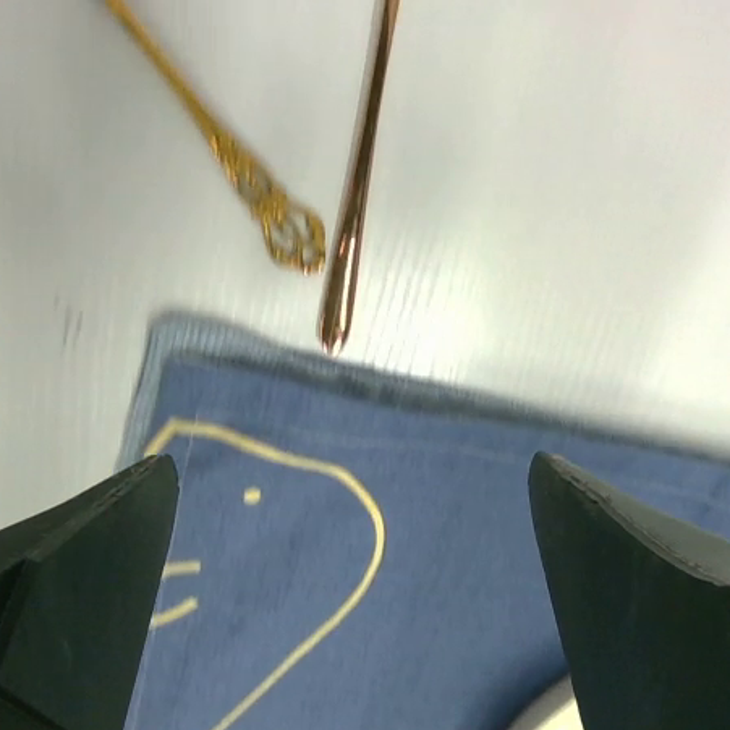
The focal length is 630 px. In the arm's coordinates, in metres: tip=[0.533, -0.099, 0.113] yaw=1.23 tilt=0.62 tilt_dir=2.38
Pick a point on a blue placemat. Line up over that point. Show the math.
Blue placemat: pixel (355, 622)
Spot straight below the gripper: (286, 370)
Gap right in the image ≈ 0.028 m
Gap up in the image ≈ -0.123 m
Image right, in the arm's axes = (cos(yaw), sin(yaw)) = (cos(1.23), sin(1.23)) = (0.334, 0.942)
Image up, in the arm's axes = (-sin(yaw), cos(yaw)) = (-0.942, 0.334)
Move = gap right * image right + gap up * image up = 0.028 * (0.334, 0.942) + (-0.123) * (-0.942, 0.334) = (0.125, -0.015) m
Target = tip + move = (0.533, -0.099) + (0.125, -0.015) = (0.658, -0.114) m
Length of the move = sqrt(0.125^2 + (-0.015)^2) = 0.126 m
Lined up before moving (within 0.02 m)? 0.126 >= 0.02, so no
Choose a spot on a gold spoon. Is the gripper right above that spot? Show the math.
Gold spoon: pixel (293, 230)
Spot straight below the gripper: (286, 370)
Gap right in the image ≈ 0.005 m
Gap up in the image ≈ 0.049 m
Image right, in the arm's axes = (cos(yaw), sin(yaw)) = (cos(1.23), sin(1.23)) = (0.334, 0.942)
Image up, in the arm's axes = (-sin(yaw), cos(yaw)) = (-0.942, 0.334)
Move = gap right * image right + gap up * image up = 0.005 * (0.334, 0.942) + 0.049 * (-0.942, 0.334) = (-0.044, 0.021) m
Target = tip + move = (0.533, -0.099) + (-0.044, 0.021) = (0.489, -0.078) m
Length of the move = sqrt((-0.044)^2 + 0.021^2) = 0.049 m
Lined up (within 0.02 m)? 0.049 >= 0.02, so no
